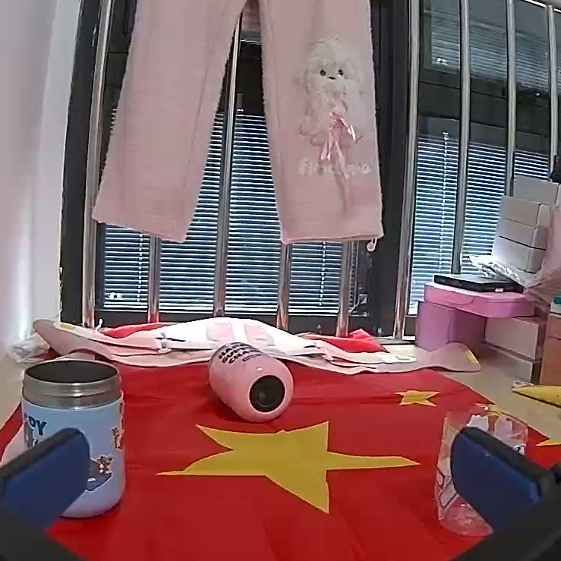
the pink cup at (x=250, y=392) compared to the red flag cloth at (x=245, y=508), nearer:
the red flag cloth
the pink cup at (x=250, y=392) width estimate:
0.080 m
